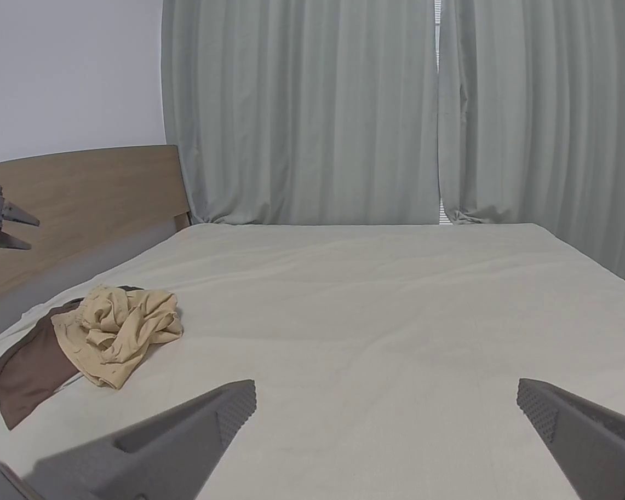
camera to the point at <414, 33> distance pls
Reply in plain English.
Somewhere near 1073 mm.
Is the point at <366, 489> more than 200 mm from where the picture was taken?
Yes
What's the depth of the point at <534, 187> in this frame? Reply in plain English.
1147 mm, roughly.
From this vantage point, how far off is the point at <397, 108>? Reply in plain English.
It's about 1221 mm away.
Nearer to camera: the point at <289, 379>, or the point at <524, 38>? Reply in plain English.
The point at <289, 379> is in front.
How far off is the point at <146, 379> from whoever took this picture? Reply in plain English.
The camera is 516 mm from the point at <146, 379>.
